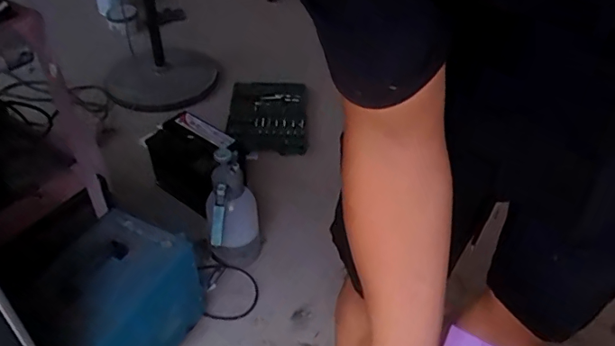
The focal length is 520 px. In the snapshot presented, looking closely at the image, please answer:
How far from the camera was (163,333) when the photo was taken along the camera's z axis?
102.6 cm

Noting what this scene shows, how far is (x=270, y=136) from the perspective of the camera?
1.660 metres

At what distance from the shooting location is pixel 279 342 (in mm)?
1154

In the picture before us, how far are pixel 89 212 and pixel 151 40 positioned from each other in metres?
0.993

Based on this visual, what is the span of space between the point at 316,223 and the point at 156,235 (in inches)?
18.58

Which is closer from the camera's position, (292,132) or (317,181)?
(317,181)

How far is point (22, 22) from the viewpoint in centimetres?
76.5

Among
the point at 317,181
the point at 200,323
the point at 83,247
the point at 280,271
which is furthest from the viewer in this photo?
the point at 317,181

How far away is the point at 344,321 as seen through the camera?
81.1 centimetres

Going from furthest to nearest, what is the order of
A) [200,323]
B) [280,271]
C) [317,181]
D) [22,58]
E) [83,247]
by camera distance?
[317,181], [280,271], [200,323], [83,247], [22,58]

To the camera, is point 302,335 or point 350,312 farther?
point 302,335

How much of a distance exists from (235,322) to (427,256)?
80.3cm

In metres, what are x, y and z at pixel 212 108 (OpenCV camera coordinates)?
(-0.316, -0.214, 1.727)

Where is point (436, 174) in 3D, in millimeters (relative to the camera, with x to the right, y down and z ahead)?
(114, 1, 458)

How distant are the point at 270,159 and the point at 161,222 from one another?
443 millimetres

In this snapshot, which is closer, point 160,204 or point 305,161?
point 160,204

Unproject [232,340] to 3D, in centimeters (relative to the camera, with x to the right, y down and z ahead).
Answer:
(-16.5, 36.6, 113.8)

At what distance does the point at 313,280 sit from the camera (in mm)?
1264

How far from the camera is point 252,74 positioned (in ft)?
6.303

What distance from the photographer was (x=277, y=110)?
1745 millimetres

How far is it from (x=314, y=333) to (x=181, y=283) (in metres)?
0.335

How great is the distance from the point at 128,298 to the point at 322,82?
1.080 metres

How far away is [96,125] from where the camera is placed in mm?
1746
